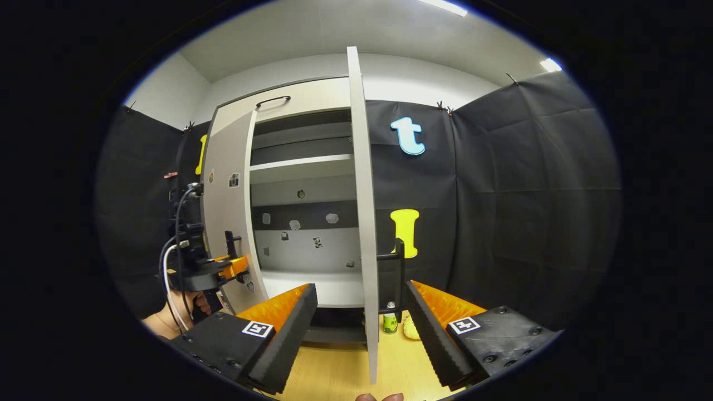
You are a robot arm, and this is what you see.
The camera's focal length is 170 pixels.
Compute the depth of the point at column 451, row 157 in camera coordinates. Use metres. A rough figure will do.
~0.73 m
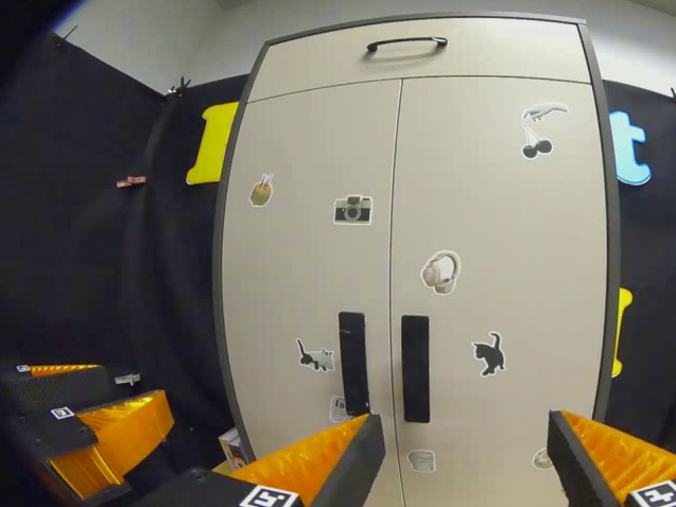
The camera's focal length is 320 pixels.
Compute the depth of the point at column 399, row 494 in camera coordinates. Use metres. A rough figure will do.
~0.35 m
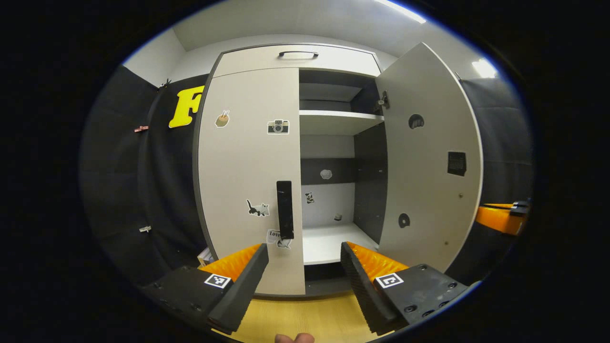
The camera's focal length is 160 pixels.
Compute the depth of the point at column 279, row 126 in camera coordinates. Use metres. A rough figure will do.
~0.33 m
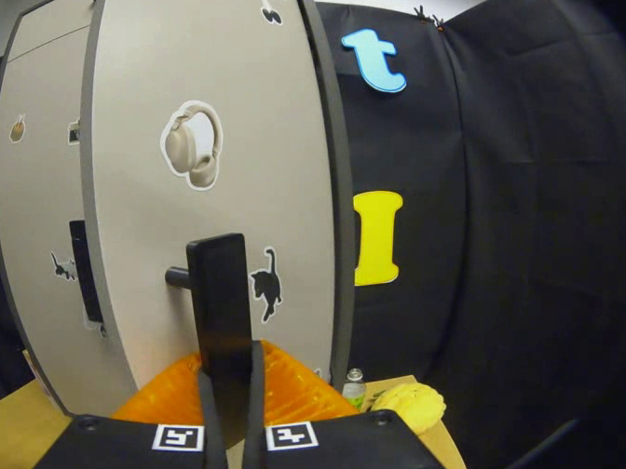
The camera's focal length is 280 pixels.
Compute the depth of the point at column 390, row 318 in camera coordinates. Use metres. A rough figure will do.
~0.80 m
